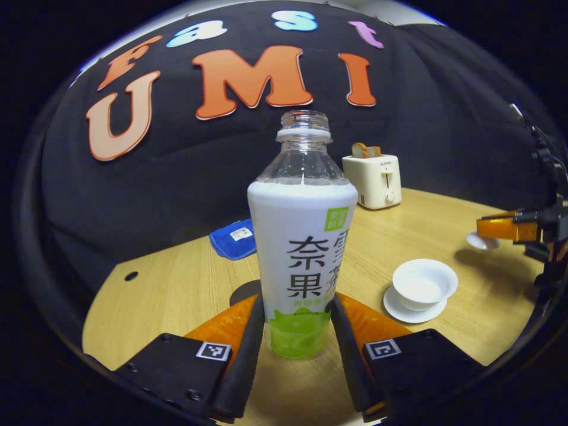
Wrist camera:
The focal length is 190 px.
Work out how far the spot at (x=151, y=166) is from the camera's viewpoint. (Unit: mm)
about 454 mm
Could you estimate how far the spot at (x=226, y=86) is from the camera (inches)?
about 16.6 in
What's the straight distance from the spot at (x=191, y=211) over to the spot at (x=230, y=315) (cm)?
about 50.0 cm
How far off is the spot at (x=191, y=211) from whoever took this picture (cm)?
about 53.2 cm
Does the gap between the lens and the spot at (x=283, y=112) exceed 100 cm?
no
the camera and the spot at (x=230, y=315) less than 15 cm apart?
yes
